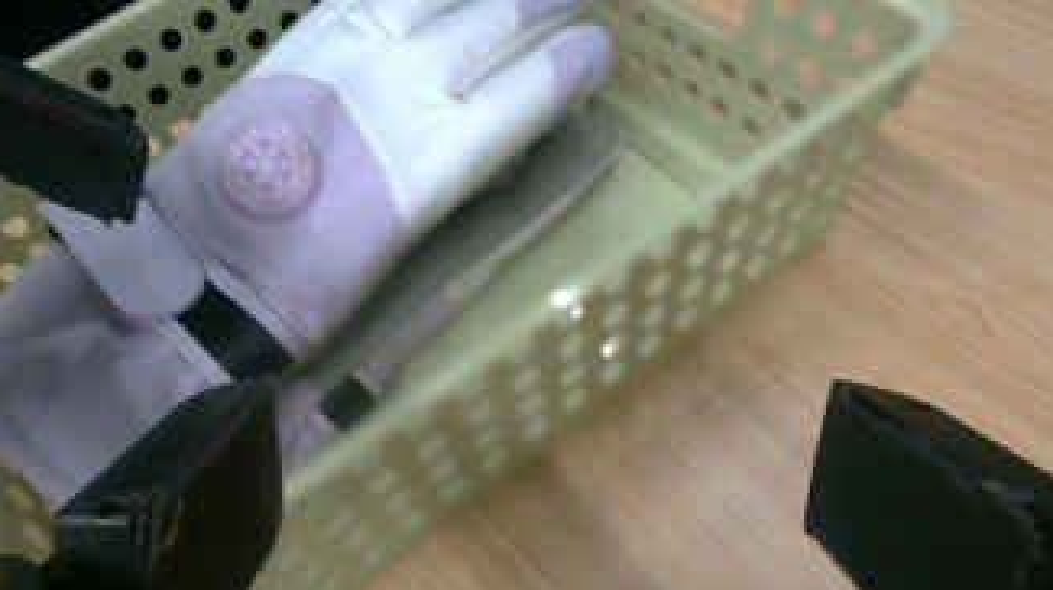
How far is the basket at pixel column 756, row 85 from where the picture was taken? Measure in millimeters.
242 millimeters
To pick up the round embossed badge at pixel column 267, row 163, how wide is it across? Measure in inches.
1.0 inches
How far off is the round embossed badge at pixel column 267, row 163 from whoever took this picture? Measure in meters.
0.202 meters
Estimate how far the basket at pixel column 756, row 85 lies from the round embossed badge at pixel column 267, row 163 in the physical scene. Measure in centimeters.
16.6 centimeters
